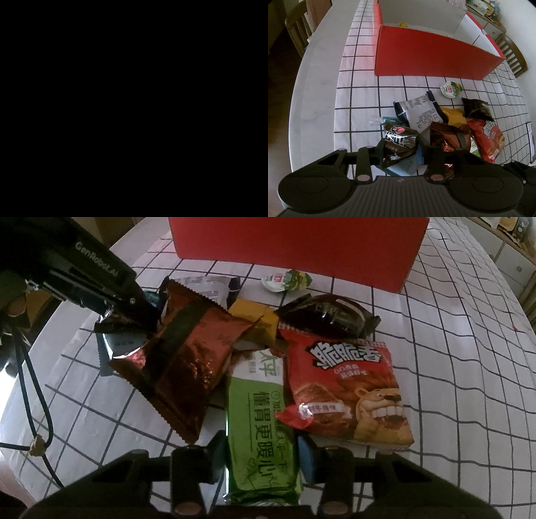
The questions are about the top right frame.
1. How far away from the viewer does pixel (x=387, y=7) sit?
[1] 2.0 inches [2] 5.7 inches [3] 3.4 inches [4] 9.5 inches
[4] 9.5 inches
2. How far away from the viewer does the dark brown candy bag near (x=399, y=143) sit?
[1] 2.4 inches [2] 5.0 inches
[2] 5.0 inches
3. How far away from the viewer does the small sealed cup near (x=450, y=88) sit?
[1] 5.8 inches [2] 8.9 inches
[2] 8.9 inches
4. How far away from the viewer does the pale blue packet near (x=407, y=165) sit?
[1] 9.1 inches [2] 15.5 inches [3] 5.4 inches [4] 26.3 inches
[3] 5.4 inches
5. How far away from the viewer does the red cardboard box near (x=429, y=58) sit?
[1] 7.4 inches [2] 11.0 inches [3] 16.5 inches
[1] 7.4 inches
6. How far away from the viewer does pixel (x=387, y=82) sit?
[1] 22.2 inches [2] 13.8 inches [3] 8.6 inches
[3] 8.6 inches
